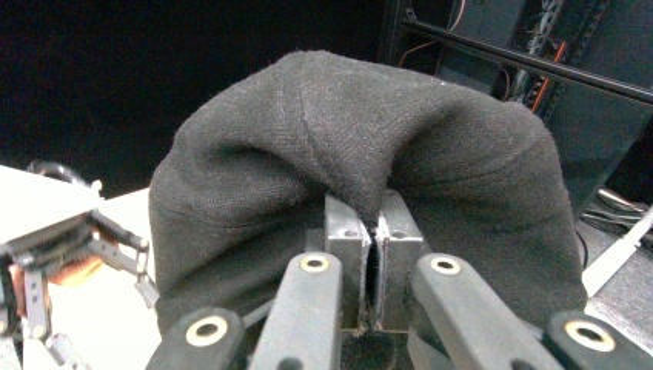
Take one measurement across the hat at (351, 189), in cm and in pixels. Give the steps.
True size ≈ 13.9 cm
Edge pixels: (149, 192), (564, 187)
Apparent size = sqrt((564 - 149)^2 + (192 - 187)^2) = 415 px
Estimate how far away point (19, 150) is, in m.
0.87
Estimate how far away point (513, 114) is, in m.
0.10
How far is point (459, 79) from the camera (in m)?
1.38
